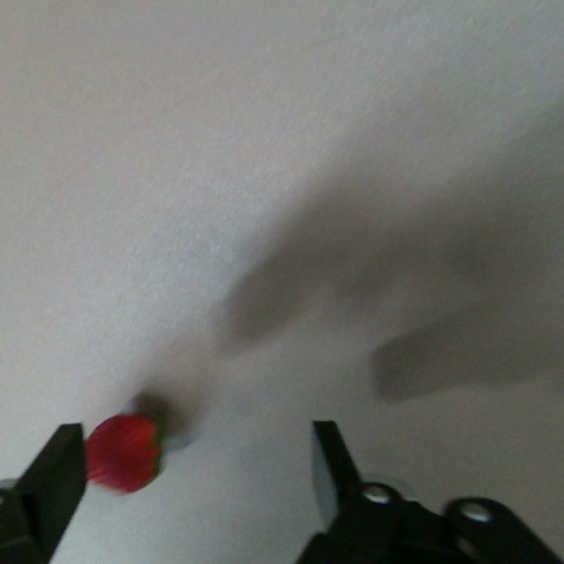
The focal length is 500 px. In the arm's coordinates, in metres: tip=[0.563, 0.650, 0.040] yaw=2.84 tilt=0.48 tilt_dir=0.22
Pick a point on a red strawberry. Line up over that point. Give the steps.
Red strawberry: pixel (123, 449)
Where the gripper would land: (237, 385)
Error right in the picture ≈ -0.033 m
Error up in the picture ≈ -0.016 m
Picture right, in the arm's axes = (cos(yaw), sin(yaw)) = (cos(2.84), sin(2.84)) = (-0.955, 0.297)
Picture up, in the arm's axes = (-sin(yaw), cos(yaw)) = (-0.297, -0.955)
Move = error right · picture right + error up · picture up = -0.033 · (-0.955, 0.297) + (-0.016) · (-0.297, -0.955) = (0.036, 0.005) m
Goal = tip + move = (0.563, 0.650) + (0.036, 0.005) = (0.599, 0.655) m
Length of the move = √(0.036² + 0.005²) = 0.036 m
Lined up to begin with (within 0.02 m)? 0.036 ≥ 0.02, so no
